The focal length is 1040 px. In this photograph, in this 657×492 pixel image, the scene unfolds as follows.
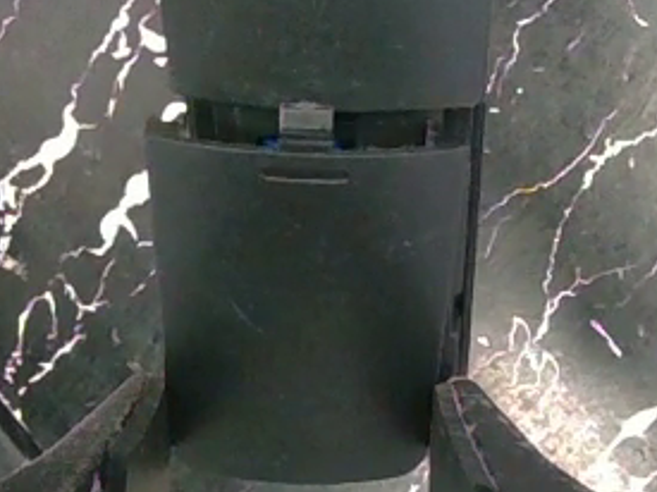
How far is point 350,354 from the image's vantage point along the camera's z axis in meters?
0.137

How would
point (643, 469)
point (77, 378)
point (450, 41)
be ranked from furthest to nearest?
1. point (77, 378)
2. point (643, 469)
3. point (450, 41)

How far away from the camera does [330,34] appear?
11.5cm

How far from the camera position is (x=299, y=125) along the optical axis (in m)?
0.123

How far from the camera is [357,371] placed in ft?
0.456

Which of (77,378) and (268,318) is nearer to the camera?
(268,318)

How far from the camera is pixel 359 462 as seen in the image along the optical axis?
5.84 inches

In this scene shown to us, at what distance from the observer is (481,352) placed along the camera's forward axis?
299 millimetres

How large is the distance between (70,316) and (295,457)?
0.217 metres

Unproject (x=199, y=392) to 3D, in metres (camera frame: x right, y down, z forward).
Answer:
(-0.018, 0.020, 0.142)

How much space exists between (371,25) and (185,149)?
27mm

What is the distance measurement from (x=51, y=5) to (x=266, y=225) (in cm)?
24.7

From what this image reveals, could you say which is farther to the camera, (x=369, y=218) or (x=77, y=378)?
(x=77, y=378)

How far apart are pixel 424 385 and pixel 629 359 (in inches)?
6.26

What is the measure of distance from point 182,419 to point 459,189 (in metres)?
0.051

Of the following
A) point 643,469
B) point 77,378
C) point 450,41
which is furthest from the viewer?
point 77,378

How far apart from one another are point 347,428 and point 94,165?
0.220 m

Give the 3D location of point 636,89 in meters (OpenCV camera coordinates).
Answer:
(0.084, -0.043, 0.282)

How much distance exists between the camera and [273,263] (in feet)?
0.428

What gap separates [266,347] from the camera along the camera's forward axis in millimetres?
137

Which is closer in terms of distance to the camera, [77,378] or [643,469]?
[643,469]

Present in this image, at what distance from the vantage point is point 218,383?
14.0 cm

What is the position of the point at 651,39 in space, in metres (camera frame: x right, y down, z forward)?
(0.088, -0.056, 0.281)
